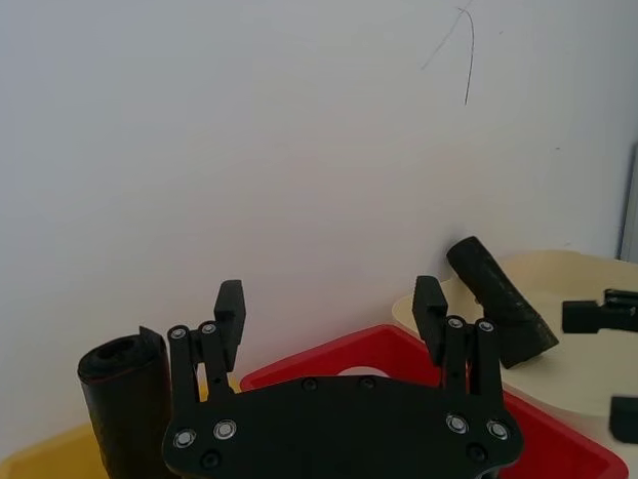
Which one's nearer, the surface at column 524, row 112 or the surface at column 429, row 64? the surface at column 429, row 64
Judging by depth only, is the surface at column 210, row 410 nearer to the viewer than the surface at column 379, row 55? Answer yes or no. yes
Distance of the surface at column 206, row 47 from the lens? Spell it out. thirty-one centimetres
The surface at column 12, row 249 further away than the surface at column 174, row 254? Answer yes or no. no
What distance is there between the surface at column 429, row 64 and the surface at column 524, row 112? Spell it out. twenty centimetres
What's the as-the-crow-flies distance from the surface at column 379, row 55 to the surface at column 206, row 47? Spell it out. seventeen centimetres
